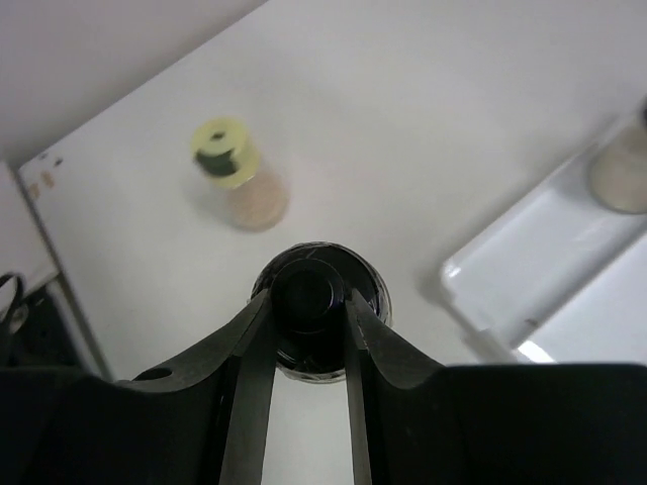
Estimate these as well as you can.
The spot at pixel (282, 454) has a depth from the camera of 31.5 cm.
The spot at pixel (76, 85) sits 46.8 cm from the camera.
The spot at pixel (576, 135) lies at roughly 37.6 cm from the camera.
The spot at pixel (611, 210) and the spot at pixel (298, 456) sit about 33.3 cm from each other.
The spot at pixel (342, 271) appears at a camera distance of 16.0 cm.
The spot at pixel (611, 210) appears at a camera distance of 34.1 cm.
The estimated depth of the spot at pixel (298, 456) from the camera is 31.2 cm.
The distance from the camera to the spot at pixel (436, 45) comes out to 44.4 cm.
